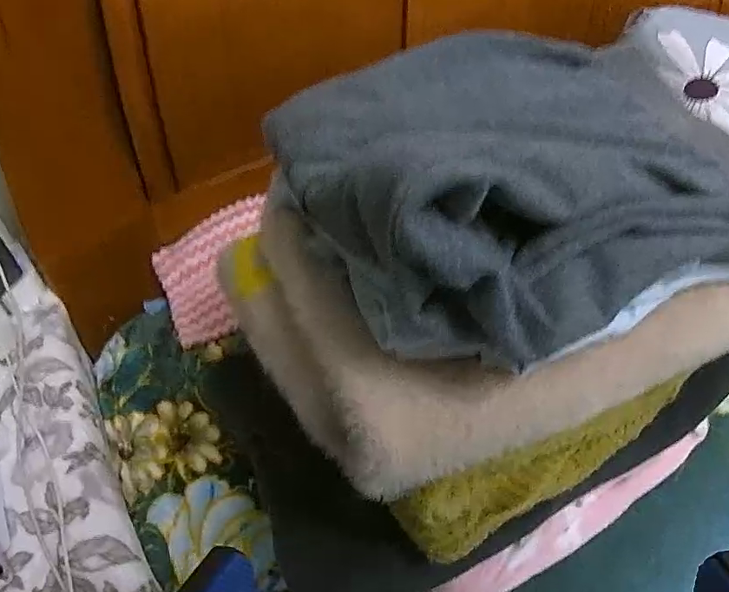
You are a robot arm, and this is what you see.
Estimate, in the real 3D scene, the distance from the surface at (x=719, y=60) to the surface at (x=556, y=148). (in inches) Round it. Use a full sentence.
A string stretched from the surface at (x=719, y=60) to the surface at (x=556, y=148) would measure 19 in.
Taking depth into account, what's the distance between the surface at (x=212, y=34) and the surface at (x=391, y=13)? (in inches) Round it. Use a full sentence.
The straight-line distance between the surface at (x=212, y=34) and the surface at (x=391, y=13) is 7 in.
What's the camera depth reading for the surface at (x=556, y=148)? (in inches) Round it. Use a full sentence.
The scene depth at the surface at (x=556, y=148) is 7 in.
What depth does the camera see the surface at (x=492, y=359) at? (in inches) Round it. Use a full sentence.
In camera coordinates, the surface at (x=492, y=359) has a depth of 8 in.
